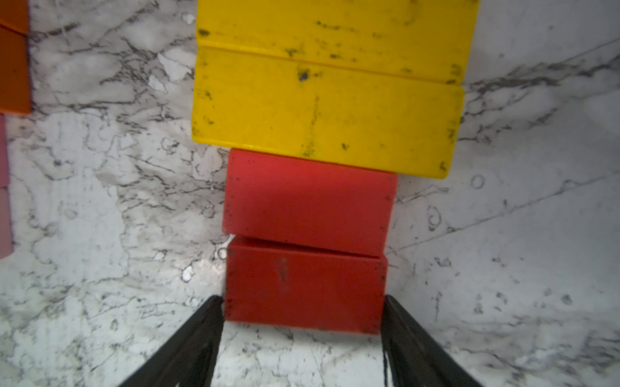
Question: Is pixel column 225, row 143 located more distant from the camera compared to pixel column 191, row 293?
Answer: no

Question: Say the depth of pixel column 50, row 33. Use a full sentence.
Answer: As far as I can tell, pixel column 50, row 33 is 8.8cm from the camera.

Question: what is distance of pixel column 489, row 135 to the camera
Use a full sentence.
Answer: Pixel column 489, row 135 has a depth from the camera of 8.9cm.

